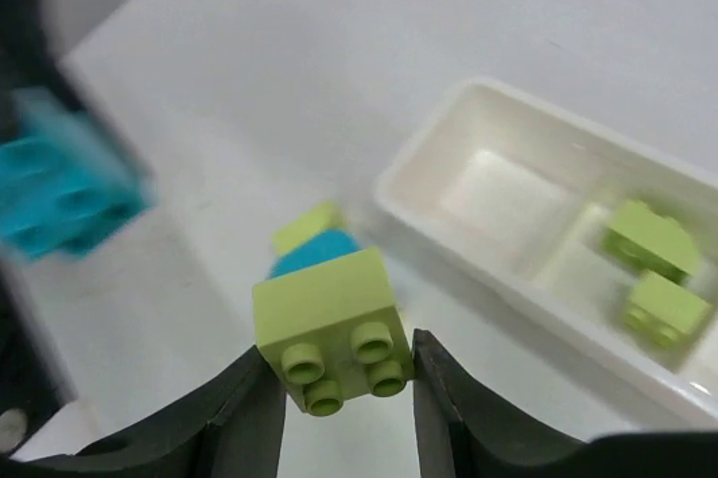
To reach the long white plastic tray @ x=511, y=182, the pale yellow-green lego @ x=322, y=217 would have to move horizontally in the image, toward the right.
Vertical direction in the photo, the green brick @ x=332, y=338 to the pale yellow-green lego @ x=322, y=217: up.
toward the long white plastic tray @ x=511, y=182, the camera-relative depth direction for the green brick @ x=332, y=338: farther
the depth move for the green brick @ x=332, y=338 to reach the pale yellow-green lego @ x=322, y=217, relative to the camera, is farther
